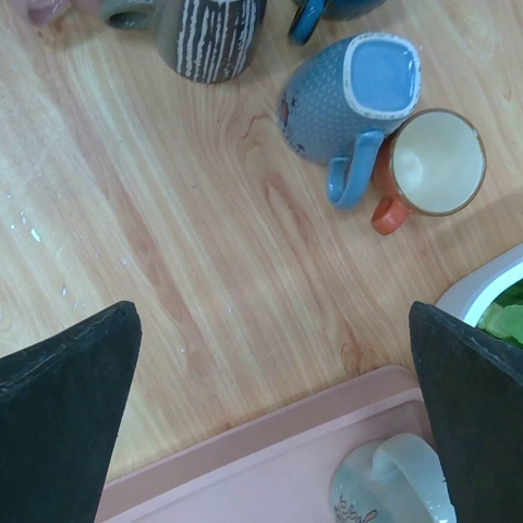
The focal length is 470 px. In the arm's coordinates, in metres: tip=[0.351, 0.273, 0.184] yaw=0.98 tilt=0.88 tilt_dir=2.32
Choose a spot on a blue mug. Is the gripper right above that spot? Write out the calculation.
Blue mug: pixel (352, 92)
Going straight down, the gripper lands at: (204, 279)
Error right in the picture ≈ 0.064 m
Error up in the picture ≈ 0.098 m
Picture right, in the arm's axes = (cos(yaw), sin(yaw)) = (cos(0.98), sin(0.98)) = (0.557, 0.830)
Picture up, in the arm's axes = (-sin(yaw), cos(yaw)) = (-0.830, 0.557)
Move = error right * picture right + error up * picture up = 0.064 * (0.557, 0.830) + 0.098 * (-0.830, 0.557) = (-0.046, 0.108) m
Goal = tip + move = (0.351, 0.273) + (-0.046, 0.108) = (0.305, 0.381) m
Distance to move = sqrt((-0.046)^2 + 0.108^2) = 0.117 m
Lined up (within 0.02 m)? 0.117 >= 0.02, so no
